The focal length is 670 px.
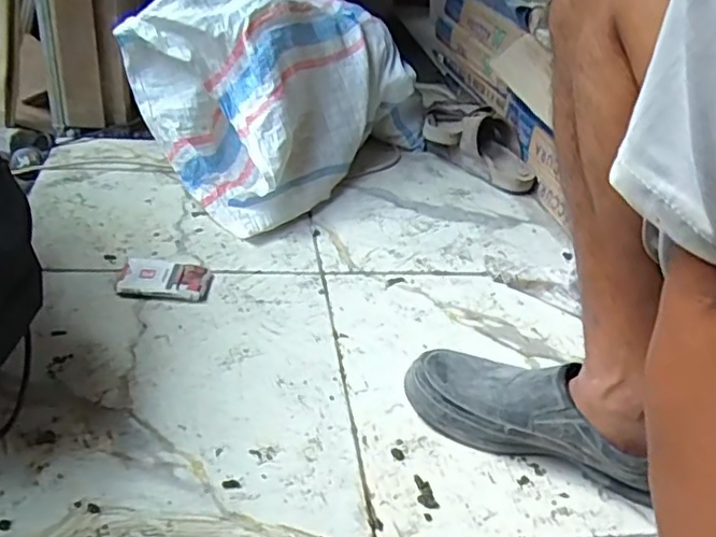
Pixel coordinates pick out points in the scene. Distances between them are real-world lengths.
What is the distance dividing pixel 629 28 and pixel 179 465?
1.611 feet

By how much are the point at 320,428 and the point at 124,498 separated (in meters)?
0.19

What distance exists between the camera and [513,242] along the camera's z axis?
979 mm

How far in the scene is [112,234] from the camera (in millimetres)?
884

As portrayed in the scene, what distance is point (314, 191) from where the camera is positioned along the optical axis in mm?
1005

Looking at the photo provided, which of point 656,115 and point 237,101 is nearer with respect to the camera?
point 656,115

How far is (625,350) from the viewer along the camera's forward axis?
55.8 cm

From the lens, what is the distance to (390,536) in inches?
21.60

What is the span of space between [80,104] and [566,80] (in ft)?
3.23

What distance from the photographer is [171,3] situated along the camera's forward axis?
2.961ft

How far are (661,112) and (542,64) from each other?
0.87 m

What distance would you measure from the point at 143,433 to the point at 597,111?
46.7cm

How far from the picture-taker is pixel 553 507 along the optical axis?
59.3 centimetres

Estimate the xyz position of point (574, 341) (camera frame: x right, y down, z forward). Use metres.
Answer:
(0.258, 0.088, 0.803)

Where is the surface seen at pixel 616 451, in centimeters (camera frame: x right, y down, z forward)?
(21.9, 15.6, 56.9)

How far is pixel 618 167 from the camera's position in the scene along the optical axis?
34.4 cm

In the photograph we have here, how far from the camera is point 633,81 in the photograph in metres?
0.45

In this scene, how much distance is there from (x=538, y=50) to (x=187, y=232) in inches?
25.91

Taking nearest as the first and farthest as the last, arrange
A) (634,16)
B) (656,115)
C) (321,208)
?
(656,115) < (634,16) < (321,208)

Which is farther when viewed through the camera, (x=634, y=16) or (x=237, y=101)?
(x=237, y=101)

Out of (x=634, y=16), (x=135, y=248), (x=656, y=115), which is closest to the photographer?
(x=656, y=115)

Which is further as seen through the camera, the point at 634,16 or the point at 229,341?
the point at 229,341

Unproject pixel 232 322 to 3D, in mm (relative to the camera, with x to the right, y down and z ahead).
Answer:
(-143, 61, 753)
